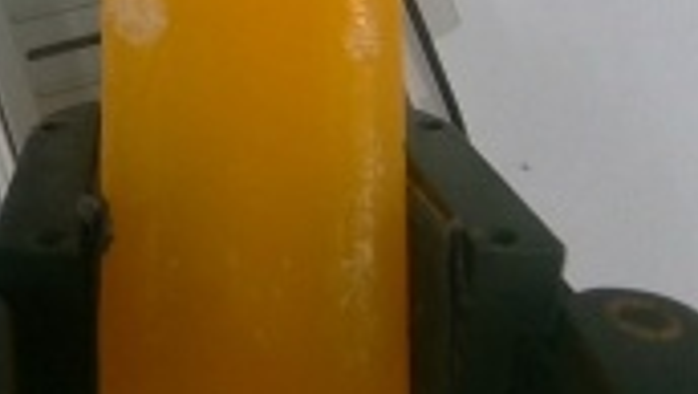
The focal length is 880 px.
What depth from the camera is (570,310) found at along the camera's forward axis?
0.262 feet

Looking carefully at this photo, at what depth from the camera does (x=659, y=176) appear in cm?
24.2

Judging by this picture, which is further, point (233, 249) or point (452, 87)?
point (452, 87)

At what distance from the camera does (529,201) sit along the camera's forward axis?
233 millimetres

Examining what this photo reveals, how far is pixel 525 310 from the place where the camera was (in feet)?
0.27

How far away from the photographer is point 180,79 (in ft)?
0.26

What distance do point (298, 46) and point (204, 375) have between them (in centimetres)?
3.2

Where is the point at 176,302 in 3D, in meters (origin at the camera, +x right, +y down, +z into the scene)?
(-0.016, 0.010, 0.082)

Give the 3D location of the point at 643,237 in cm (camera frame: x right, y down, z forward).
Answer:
(7.0, 0.9, 23.9)

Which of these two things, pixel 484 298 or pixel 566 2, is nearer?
pixel 484 298

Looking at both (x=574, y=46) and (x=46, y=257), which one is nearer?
(x=46, y=257)

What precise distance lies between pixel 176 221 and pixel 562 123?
171 mm

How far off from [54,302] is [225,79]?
0.03 metres

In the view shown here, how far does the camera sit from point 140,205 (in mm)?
81

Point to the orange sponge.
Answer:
(257, 103)

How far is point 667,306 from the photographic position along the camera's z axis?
83mm

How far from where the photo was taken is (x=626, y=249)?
238mm

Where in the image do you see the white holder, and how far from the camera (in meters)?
(14,14), 0.159 meters

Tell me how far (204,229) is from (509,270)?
2.7cm
